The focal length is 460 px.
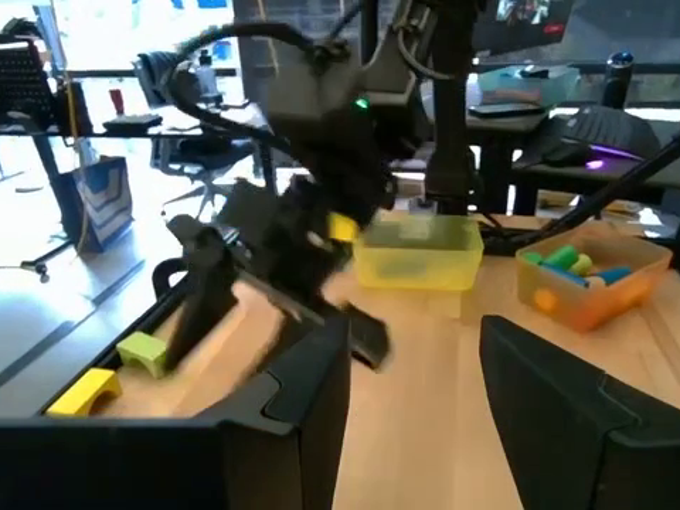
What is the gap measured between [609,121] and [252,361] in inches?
41.88

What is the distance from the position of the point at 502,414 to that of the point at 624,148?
1069 millimetres

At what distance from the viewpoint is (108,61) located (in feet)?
11.713

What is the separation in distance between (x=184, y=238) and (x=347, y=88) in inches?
5.87

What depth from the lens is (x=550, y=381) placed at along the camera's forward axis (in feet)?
0.228

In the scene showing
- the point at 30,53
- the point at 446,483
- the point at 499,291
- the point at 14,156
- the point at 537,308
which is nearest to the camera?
the point at 446,483

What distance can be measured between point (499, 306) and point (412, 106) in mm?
356

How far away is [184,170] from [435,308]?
2.758m

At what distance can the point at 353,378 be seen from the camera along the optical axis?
1.640 ft

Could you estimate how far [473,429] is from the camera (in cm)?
42.9

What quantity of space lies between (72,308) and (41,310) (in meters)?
0.141

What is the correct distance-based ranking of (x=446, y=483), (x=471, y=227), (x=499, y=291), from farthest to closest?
1. (x=471, y=227)
2. (x=499, y=291)
3. (x=446, y=483)

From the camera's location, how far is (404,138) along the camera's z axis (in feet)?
1.151

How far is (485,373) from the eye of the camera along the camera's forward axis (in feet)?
0.327

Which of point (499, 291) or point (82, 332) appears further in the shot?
point (82, 332)

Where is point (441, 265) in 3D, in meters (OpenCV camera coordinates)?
(0.141, 0.015, 0.630)

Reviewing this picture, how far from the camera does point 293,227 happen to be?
0.290 metres

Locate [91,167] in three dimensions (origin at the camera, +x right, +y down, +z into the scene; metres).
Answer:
(-1.471, -0.517, 2.784)

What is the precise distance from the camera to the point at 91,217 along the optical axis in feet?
9.176

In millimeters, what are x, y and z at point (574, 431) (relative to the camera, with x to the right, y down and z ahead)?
(34, 25, 63)

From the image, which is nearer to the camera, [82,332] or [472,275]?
[472,275]

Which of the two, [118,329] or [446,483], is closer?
[446,483]

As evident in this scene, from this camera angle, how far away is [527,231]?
772 millimetres
